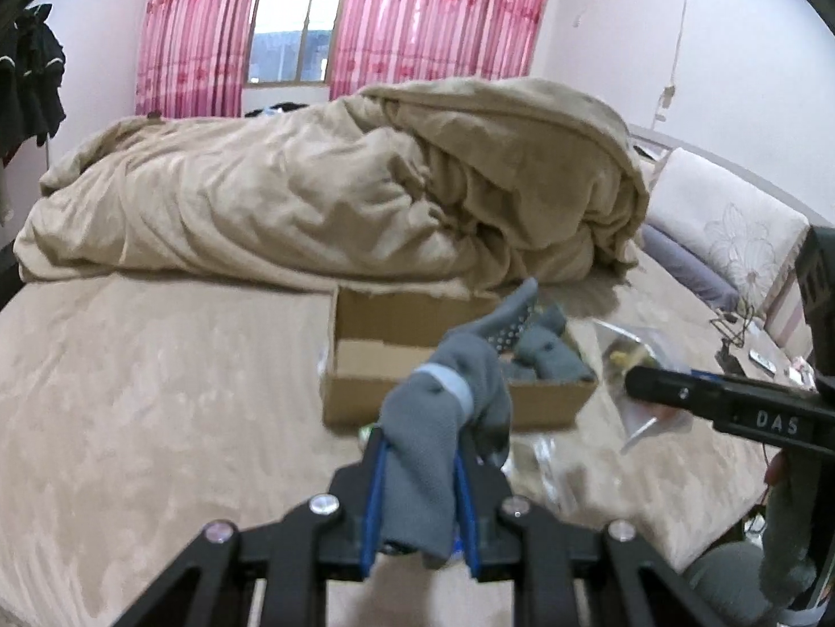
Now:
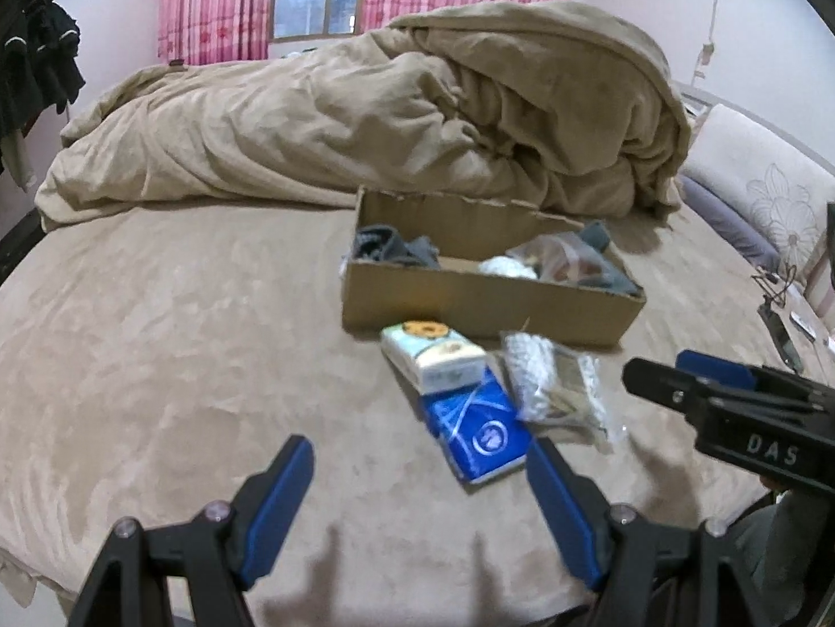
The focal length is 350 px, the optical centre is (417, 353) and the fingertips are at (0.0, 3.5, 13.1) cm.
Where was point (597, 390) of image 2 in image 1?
[551, 473]
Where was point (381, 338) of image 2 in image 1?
[359, 436]
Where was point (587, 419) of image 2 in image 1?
[542, 500]
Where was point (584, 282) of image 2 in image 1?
[540, 373]
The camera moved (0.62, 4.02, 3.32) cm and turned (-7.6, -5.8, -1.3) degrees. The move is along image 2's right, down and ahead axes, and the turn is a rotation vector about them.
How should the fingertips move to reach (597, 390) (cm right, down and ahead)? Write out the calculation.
Match in image 1: (551, 473)
Lens distortion: too large to triangulate
Depth ≈ 22.3 cm
Right of the camera ≈ 12.7 cm
Down from the camera ≈ 2.6 cm
Offset = (right, down, depth) − fingertips = (12.7, 2.6, 22.3) − (0.0, 3.5, 13.1) = (12.7, -0.9, 9.2) cm
Would closing now pinch that exact spot? no
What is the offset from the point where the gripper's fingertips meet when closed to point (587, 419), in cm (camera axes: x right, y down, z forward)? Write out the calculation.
Match in image 1: (542, 500)
Lens distortion: too large to triangulate
Depth ≈ 21.5 cm
Right of the camera ≈ 11.6 cm
Down from the camera ≈ 4.5 cm
Offset = (right, down, depth) − fingertips = (11.6, 4.5, 21.5) − (0.0, 3.5, 13.1) = (11.6, 1.0, 8.4) cm
Would closing now pinch that exact spot? no
